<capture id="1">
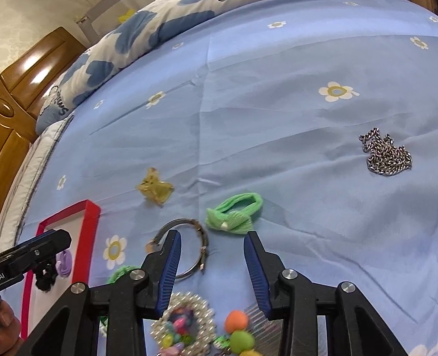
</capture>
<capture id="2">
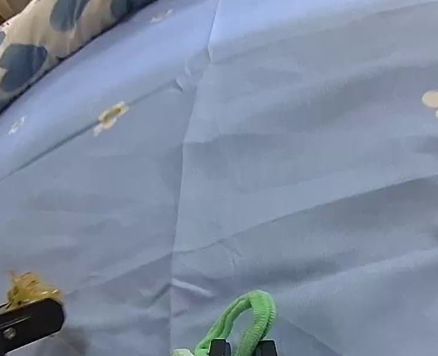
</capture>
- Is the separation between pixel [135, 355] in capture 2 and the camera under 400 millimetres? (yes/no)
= Yes.
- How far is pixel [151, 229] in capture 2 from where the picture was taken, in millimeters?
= 225
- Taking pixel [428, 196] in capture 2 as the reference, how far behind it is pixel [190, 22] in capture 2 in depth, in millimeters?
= 334
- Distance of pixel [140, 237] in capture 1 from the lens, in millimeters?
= 209
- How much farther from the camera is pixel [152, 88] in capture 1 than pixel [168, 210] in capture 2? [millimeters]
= 189
